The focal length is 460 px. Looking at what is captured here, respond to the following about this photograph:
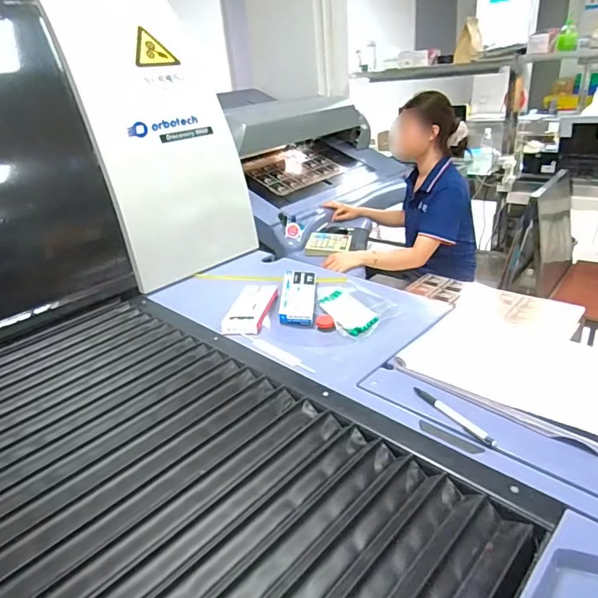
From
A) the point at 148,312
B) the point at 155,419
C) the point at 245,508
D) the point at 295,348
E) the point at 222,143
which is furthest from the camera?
the point at 222,143

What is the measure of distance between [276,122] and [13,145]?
1133 mm

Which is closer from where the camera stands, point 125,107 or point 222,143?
point 125,107

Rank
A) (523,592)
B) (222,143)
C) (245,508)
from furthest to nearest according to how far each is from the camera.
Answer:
(222,143) > (245,508) > (523,592)

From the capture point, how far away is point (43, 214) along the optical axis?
55.91 inches

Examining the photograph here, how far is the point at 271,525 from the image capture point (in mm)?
518

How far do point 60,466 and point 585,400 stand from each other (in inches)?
28.91

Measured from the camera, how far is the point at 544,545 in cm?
45.7

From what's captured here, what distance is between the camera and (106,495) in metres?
0.57

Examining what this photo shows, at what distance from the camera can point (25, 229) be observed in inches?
56.13

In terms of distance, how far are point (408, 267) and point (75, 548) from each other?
1337 mm

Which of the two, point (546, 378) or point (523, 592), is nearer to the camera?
point (523, 592)

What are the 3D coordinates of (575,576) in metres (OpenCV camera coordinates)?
(0.263, 0.264, 0.438)

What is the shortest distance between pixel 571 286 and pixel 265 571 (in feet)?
7.22

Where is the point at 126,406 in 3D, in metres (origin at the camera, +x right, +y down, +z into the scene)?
(-0.271, 0.168, 0.724)

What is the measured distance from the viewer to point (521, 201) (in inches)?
97.96

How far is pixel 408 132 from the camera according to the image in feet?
5.54

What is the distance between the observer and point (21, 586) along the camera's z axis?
18.53 inches

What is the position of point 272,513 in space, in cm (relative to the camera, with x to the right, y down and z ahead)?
(-3.1, 24.5, 52.4)

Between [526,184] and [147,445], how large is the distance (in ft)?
8.28

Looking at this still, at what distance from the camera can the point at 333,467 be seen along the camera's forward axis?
23.04 inches

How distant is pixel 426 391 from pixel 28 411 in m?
0.62

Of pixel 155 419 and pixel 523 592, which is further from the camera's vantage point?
pixel 155 419
